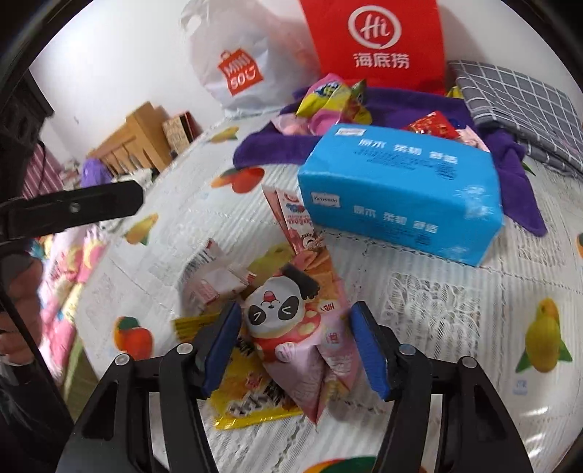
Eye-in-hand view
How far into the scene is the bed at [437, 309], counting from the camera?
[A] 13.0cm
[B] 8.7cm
A
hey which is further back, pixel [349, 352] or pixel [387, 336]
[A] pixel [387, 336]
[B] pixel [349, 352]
B
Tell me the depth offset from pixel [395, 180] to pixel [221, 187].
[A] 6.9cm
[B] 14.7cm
B
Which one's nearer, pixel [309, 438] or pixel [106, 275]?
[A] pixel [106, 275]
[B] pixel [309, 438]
B
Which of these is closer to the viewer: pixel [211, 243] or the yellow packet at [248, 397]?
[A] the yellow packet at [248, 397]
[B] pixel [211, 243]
A
